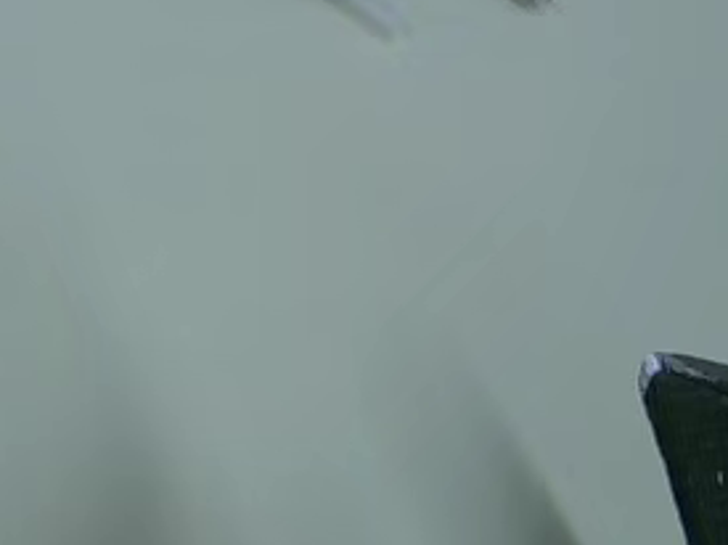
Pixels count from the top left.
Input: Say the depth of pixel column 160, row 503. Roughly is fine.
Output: 13 cm
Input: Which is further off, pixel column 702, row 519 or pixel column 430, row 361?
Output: pixel column 430, row 361
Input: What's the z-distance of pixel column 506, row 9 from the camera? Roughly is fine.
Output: 21 cm
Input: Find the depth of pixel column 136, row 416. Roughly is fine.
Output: 13 cm
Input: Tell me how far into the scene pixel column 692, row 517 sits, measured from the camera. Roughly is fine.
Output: 10 cm
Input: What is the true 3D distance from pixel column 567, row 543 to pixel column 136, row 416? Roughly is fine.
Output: 6 cm
